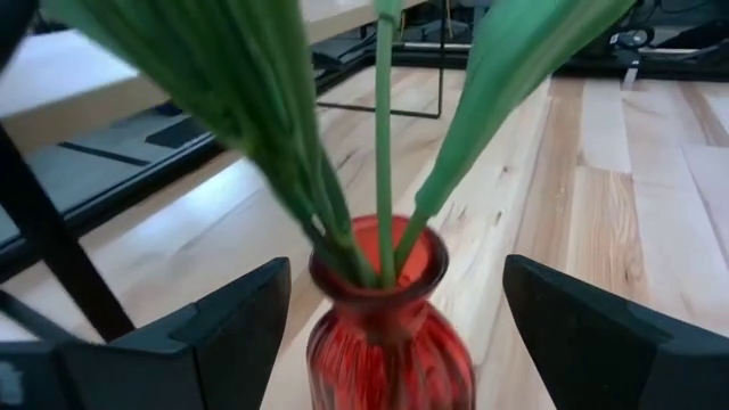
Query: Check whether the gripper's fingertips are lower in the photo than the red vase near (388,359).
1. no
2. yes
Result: 1. no
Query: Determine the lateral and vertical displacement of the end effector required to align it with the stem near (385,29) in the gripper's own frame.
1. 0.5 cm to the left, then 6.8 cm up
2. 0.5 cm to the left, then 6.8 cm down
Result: 1. 0.5 cm to the left, then 6.8 cm up
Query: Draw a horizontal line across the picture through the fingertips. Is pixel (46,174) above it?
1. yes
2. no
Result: 1. yes
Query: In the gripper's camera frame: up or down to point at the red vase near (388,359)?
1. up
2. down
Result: 2. down
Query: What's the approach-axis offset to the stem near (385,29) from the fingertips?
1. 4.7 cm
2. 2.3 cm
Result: 2. 2.3 cm
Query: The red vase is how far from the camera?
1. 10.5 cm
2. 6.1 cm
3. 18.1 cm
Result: 1. 10.5 cm
